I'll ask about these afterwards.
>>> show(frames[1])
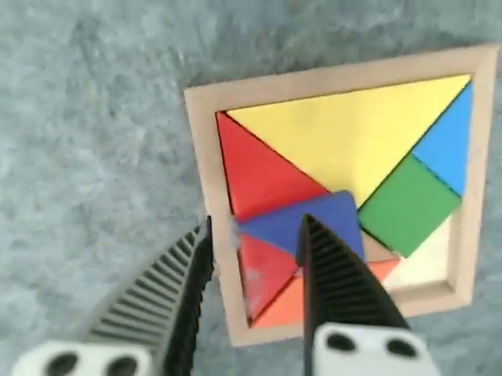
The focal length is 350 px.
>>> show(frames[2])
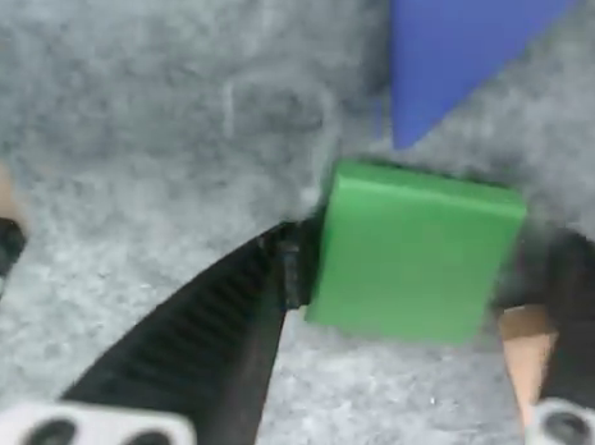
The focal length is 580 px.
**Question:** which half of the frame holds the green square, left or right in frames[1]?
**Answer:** Right.

